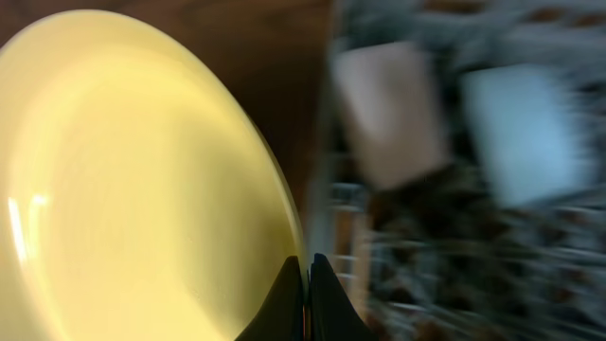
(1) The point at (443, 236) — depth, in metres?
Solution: 0.284
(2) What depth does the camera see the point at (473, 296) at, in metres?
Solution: 0.272
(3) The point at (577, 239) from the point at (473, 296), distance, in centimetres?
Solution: 11.3
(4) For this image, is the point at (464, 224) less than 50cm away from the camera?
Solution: yes
